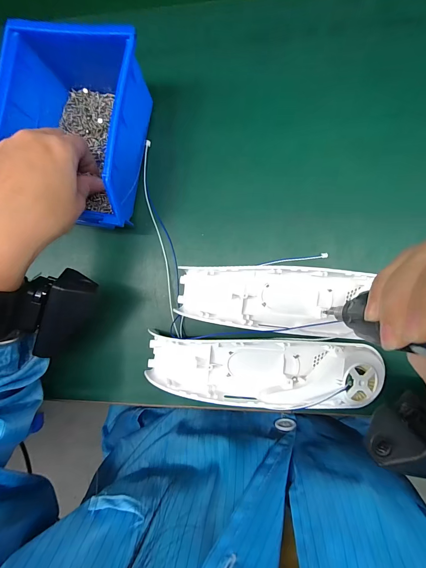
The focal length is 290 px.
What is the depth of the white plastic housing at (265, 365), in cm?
23.8
